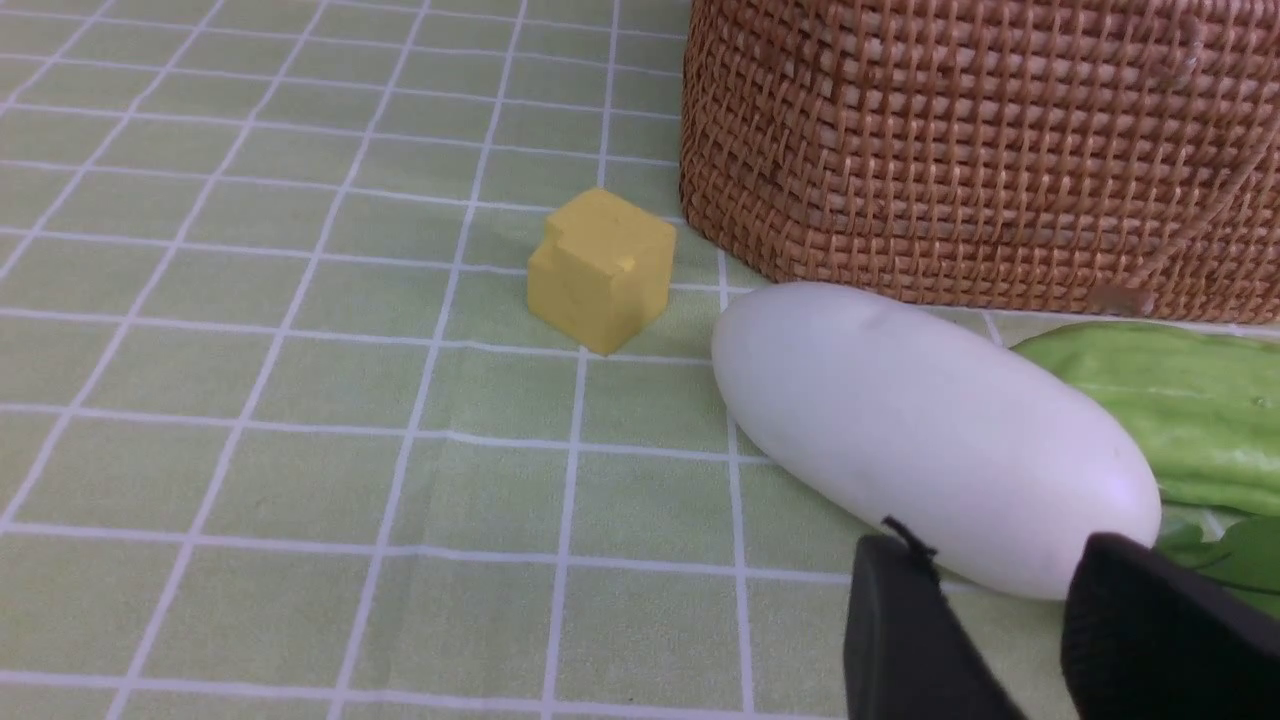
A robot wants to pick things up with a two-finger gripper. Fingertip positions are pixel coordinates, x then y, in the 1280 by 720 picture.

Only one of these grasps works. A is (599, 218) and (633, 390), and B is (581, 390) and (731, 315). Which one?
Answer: A

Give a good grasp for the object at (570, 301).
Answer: [[534, 338], [686, 275]]

